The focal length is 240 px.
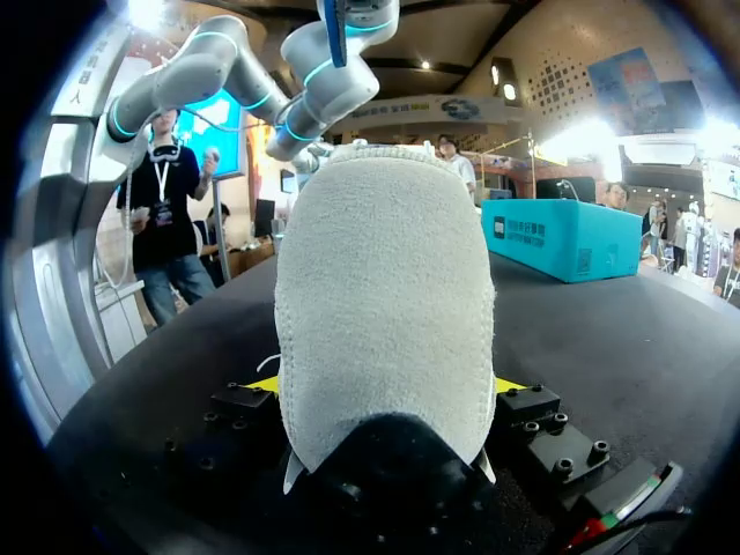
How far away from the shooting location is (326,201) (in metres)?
0.055

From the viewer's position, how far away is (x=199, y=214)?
2111 millimetres

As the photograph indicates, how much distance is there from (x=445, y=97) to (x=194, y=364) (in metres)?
7.357

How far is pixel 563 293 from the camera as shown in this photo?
0.968 ft

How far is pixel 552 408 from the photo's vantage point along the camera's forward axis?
0.061m

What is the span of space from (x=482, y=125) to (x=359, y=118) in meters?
3.483

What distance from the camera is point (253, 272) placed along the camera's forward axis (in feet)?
1.737

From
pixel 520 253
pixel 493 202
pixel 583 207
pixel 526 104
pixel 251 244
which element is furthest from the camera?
pixel 526 104

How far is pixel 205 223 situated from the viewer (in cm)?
182.3

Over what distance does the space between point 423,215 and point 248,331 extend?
25.7 cm

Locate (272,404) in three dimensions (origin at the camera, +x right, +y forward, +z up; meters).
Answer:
(-0.041, 0.074, -0.043)

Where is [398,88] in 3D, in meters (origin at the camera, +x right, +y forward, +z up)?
(0.341, 5.307, 5.624)

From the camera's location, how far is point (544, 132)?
4200 millimetres

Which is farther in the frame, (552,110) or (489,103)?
(489,103)

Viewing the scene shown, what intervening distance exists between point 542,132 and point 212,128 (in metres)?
6.559

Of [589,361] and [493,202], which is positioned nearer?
[589,361]

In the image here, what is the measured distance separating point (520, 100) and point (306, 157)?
647.1 centimetres

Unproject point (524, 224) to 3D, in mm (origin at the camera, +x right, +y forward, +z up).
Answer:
(292, 446, 126)

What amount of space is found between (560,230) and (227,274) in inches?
63.31

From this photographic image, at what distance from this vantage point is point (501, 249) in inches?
21.74

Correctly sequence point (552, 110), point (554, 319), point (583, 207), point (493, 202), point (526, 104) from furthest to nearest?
point (526, 104) → point (552, 110) → point (493, 202) → point (583, 207) → point (554, 319)

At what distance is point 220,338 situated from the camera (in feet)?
0.725

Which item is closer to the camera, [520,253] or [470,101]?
[520,253]
